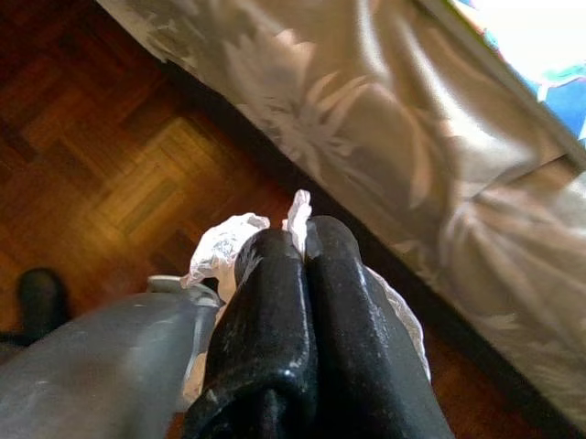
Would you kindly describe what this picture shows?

Two glossy black gripper fingers with crumpled white material around them point over a brown wooden parquet floor, beside shiny beige fabric with a leaf-like pattern and a grey object at the lower left.

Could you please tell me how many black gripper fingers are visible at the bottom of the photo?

There are two black gripper fingers.

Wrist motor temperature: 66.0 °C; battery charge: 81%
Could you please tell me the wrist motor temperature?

66.0 °C

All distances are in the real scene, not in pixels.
Between point (397, 105) and point (471, 209), what's the distance? Spell it out.

one hundred nineteen millimetres

For this image, determine the depth of point (397, 105). Spell it out.

three hundred three millimetres

Straight-line distance, point (201, 18) to the spot located at (219, 251)? Spell it out.

three hundred sixty-two millimetres

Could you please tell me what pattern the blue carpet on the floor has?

It's brown wooden parquet, not blue carpet.

